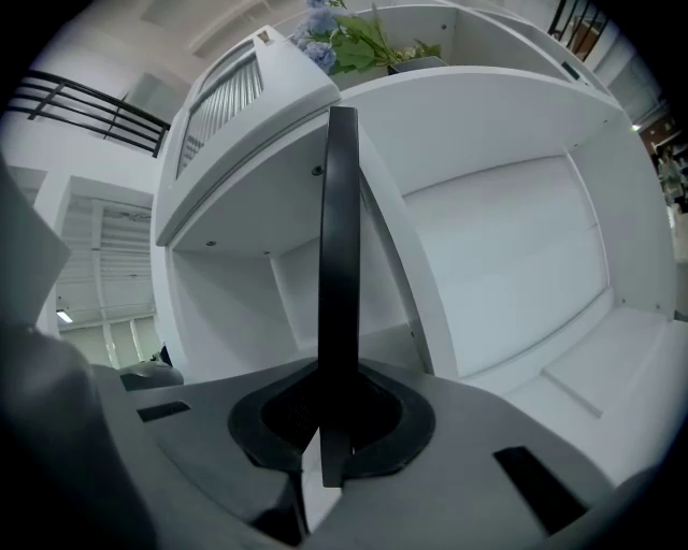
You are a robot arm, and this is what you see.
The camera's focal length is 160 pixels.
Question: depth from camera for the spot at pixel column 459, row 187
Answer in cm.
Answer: around 28.4cm

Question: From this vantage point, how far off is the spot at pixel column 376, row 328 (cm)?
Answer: around 32.5cm

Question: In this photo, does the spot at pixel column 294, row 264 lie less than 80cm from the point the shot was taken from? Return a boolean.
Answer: true

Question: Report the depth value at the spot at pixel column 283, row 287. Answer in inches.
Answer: around 15.1in

